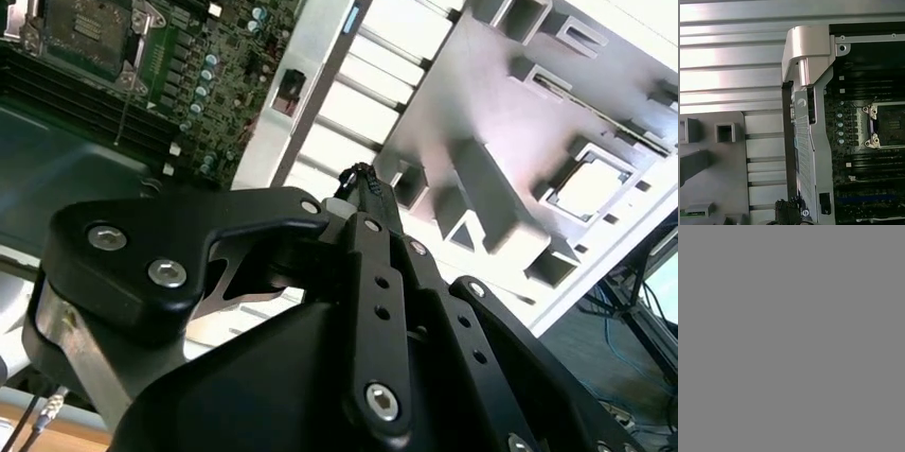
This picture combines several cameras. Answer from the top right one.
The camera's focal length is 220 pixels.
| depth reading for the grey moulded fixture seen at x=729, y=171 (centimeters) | 35.5 |
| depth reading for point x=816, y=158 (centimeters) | 20.6 |
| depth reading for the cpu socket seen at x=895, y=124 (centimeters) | 37.4 |
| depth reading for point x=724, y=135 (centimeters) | 34.5 |
